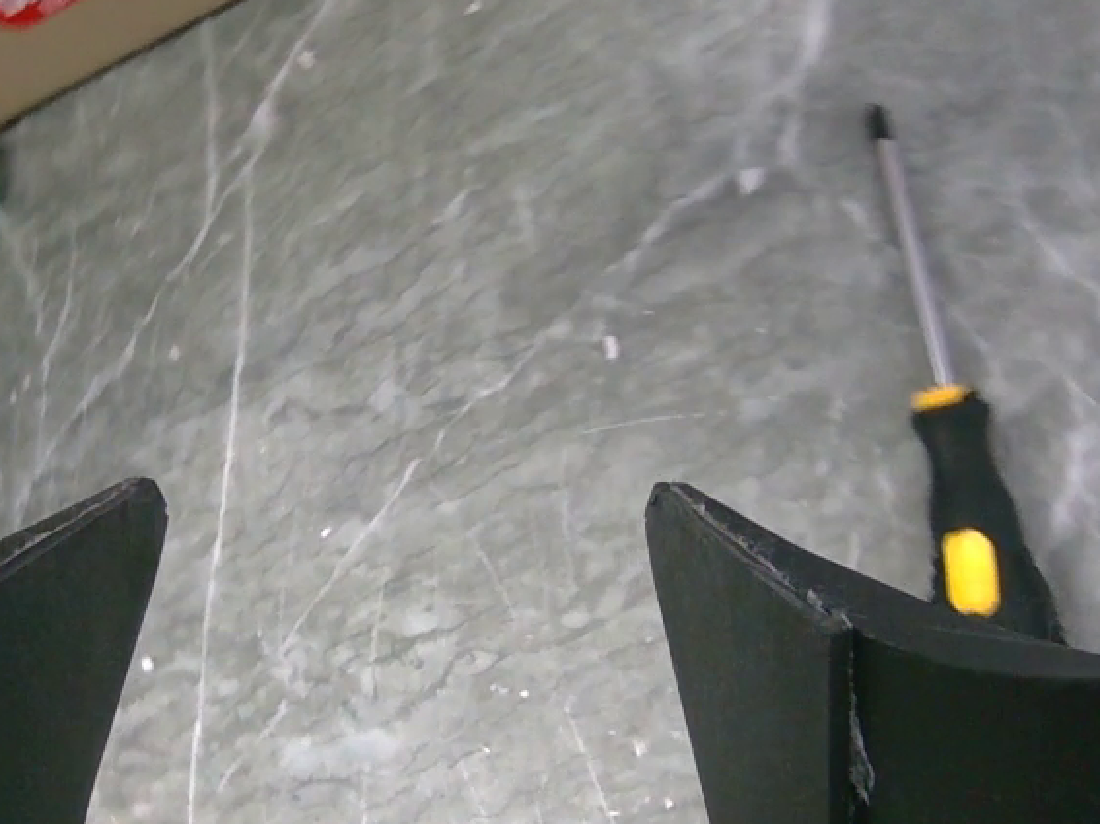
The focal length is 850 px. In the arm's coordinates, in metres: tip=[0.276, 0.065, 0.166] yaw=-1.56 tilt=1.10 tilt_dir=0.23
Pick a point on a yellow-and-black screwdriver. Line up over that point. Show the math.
Yellow-and-black screwdriver: at (990, 587)
Where the gripper would land: (598, 526)
Error right in the image ≈ 0.111 m
Error up in the image ≈ -0.018 m
Image right, in the arm's axes = (cos(yaw), sin(yaw)) = (cos(-1.56), sin(-1.56)) = (0.011, -1.000)
Image up, in the arm's axes = (-sin(yaw), cos(yaw)) = (1.000, 0.011)
Move = error right × image right + error up × image up = 0.111 × (0.011, -1.000) + (-0.018) × (1.000, 0.011) = (-0.017, -0.111) m
Target = tip + move = (0.276, 0.065) + (-0.017, -0.111) = (0.259, -0.046) m
Length of the move = √((-0.017)² + (-0.111)²) = 0.112 m
Already lined up (within 0.02 m)? 0.112 ≥ 0.02, so no
